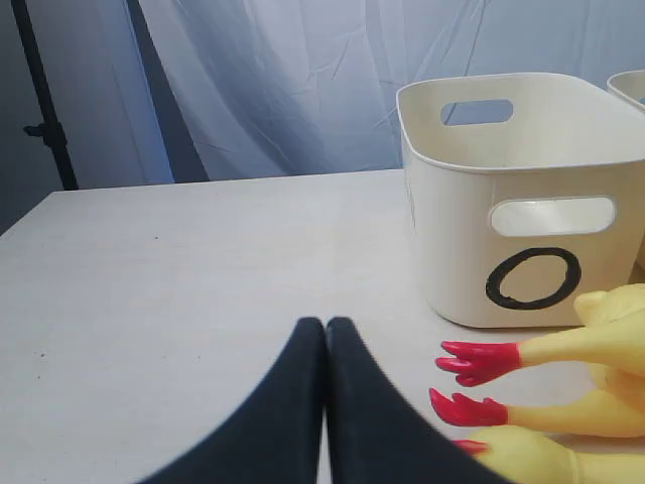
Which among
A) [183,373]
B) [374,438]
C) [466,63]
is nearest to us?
[374,438]

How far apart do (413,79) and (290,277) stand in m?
0.45

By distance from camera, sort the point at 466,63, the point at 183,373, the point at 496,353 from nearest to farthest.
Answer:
the point at 496,353 → the point at 183,373 → the point at 466,63

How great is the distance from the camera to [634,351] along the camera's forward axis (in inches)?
10.21

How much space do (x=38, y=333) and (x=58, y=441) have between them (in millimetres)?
134

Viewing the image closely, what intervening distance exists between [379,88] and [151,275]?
0.47 metres

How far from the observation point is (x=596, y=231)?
13.53 inches

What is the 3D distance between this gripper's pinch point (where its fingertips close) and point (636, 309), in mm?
237

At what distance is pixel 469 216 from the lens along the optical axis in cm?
34.9

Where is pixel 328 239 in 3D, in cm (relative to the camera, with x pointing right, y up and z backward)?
(0.8, -2.1, -53.6)

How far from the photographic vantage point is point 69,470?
31.6 cm

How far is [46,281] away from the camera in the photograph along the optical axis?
51.1 centimetres

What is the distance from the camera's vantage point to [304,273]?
19.02 inches

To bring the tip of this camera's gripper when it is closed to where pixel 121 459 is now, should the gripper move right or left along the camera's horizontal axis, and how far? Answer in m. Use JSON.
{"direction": "left", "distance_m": 0.129}

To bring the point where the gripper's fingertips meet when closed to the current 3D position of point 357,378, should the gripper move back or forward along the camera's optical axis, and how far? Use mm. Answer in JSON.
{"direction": "back", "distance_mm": 32}

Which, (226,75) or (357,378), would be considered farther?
(226,75)

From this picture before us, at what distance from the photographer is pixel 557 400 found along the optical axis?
33.1 cm

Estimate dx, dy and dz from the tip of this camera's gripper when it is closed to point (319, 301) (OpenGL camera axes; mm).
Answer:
(-2, -42, -323)

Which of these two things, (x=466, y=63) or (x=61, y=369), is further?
(x=466, y=63)

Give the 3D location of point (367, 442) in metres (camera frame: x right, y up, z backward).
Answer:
(0.006, -0.031, -0.069)

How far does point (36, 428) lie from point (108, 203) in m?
0.37

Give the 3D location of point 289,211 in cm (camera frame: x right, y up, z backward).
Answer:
(-3.8, 1.0, -60.3)

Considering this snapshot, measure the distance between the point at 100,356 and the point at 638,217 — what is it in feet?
1.36

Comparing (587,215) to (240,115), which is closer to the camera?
(587,215)

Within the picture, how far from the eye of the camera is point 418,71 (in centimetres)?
77.4

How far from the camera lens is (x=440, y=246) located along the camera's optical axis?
38.0 cm

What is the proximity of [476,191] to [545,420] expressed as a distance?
0.476 ft
